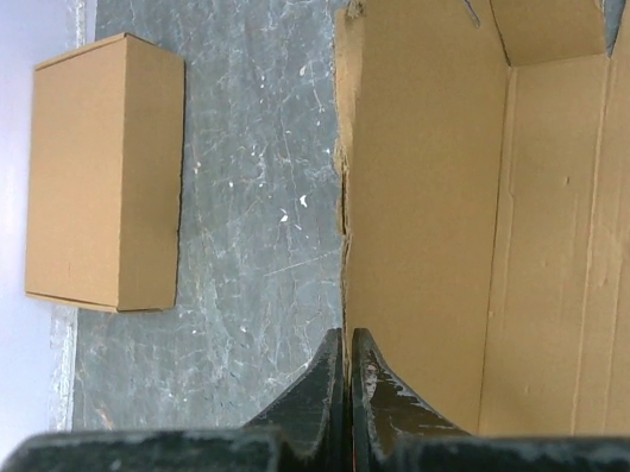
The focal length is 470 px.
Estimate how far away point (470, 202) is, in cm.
25.7
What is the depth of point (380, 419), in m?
0.079
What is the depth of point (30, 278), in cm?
51.9
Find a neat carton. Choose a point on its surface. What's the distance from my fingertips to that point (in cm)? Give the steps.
Where the fingertips would meet: pixel (344, 337), depth ~ 14.9 cm
Neat carton: pixel (108, 99), depth ~ 43.7 cm
Ahead = object depth - fingertip depth = 43.7 - 14.9 = 28.8 cm
Right of the fingertips ~ -22.9 cm
Down from the fingertips ~ -18.9 cm
Distance = sqrt(ahead**2 + right**2 + down**2) = sqrt(28.8**2 + (-22.9)**2 + (-18.9)**2) = 41.4 cm
